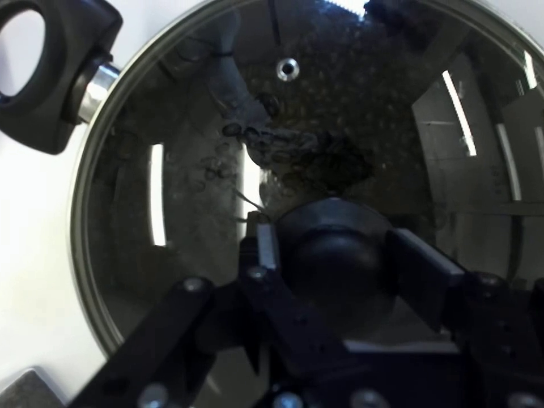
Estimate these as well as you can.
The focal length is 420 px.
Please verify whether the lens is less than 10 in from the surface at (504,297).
yes
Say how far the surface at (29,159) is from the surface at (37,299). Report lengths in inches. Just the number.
4.7
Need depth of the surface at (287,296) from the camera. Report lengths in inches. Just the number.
4.4
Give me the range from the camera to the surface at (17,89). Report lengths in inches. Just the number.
12.1
